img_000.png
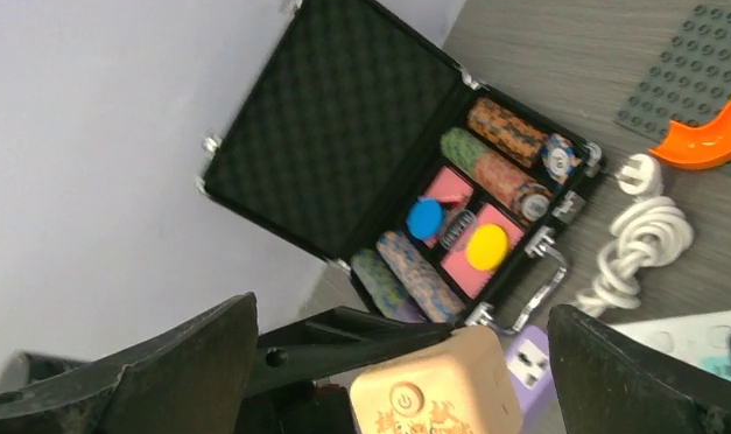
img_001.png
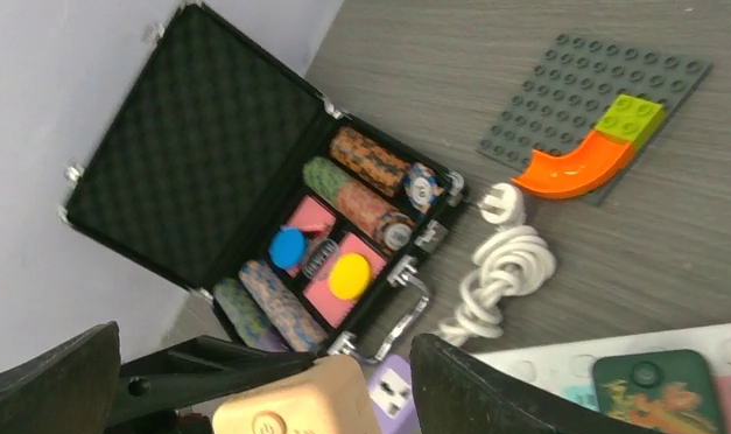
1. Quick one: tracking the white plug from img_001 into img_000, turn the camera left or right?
right
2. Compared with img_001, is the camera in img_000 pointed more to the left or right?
left
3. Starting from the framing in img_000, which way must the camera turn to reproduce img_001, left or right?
right
